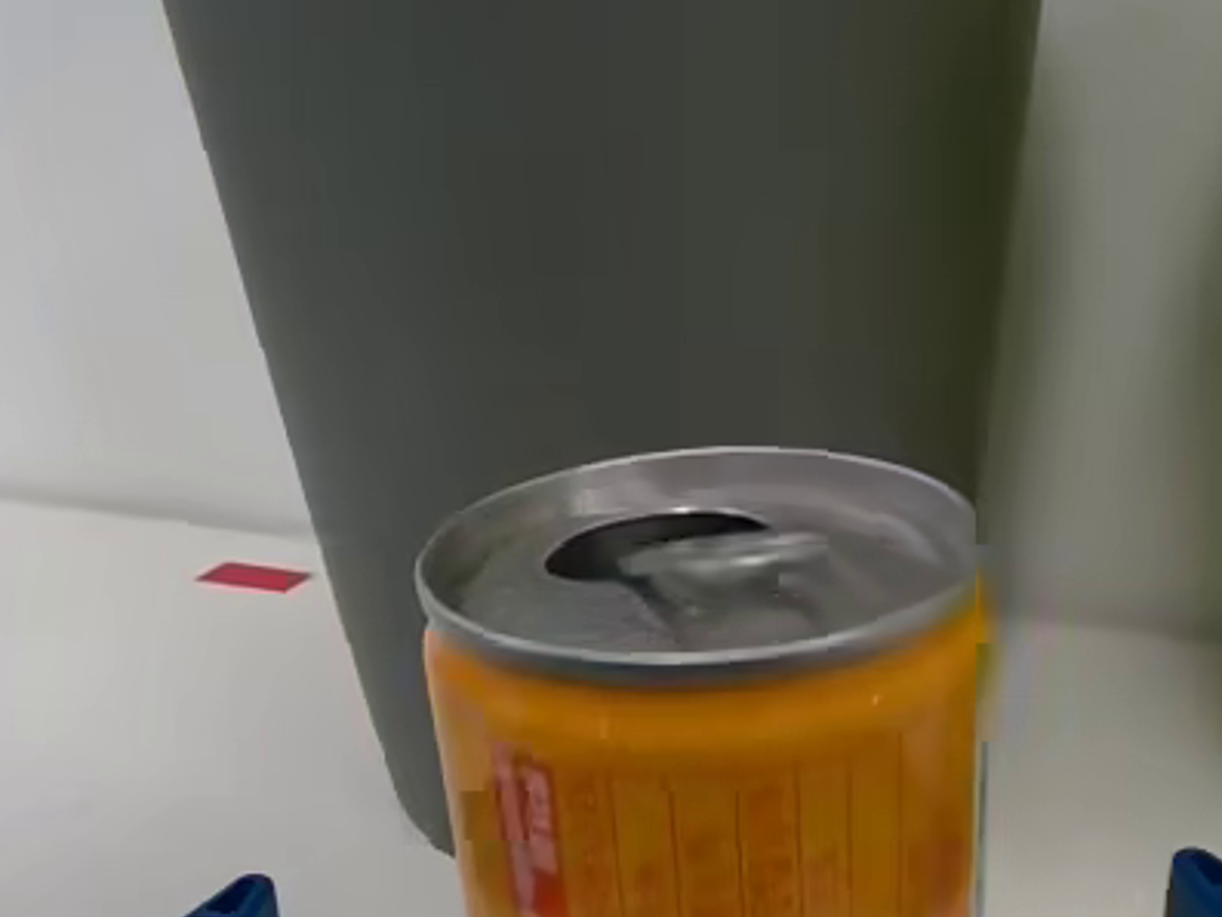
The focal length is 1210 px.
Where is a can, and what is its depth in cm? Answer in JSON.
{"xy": [712, 801], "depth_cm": 9.2}
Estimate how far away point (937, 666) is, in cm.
9.8
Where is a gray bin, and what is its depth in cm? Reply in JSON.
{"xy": [497, 75], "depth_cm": 18.8}
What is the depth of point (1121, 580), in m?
0.387
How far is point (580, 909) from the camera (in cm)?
9.9
